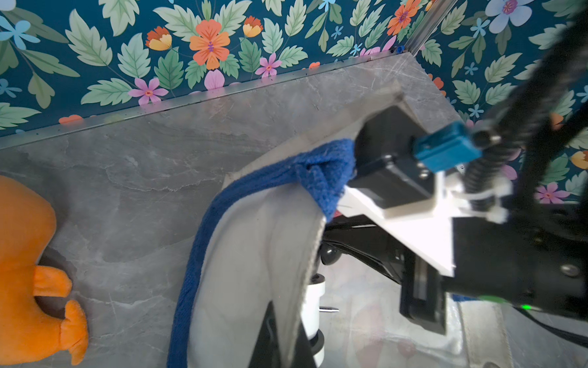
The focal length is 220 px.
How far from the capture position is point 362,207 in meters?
0.103

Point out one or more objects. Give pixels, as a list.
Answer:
- soft orange plush toy [15, 261]
- fuzzy blue strap [192, 261]

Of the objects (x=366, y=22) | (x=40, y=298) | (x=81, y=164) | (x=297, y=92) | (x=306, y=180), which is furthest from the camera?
(x=366, y=22)

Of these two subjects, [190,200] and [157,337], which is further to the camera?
[190,200]

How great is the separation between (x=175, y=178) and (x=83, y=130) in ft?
0.555

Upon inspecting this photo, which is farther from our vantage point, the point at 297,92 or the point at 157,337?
the point at 297,92

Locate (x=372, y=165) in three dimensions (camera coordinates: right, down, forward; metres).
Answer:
(0.031, -0.007, 0.088)

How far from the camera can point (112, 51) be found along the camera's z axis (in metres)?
0.318

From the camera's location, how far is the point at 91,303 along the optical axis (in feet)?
0.877

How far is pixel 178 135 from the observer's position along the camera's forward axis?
0.384 meters

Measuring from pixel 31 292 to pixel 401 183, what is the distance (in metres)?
0.389

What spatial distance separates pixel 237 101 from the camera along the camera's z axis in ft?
1.451

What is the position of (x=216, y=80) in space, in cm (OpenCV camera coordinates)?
(-15.9, -19.8, 44.5)

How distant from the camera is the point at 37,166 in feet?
1.023

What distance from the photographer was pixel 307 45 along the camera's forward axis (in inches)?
19.34

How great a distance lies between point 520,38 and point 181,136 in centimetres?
73.0

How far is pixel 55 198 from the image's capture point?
0.301m

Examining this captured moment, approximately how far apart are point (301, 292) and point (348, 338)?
314mm
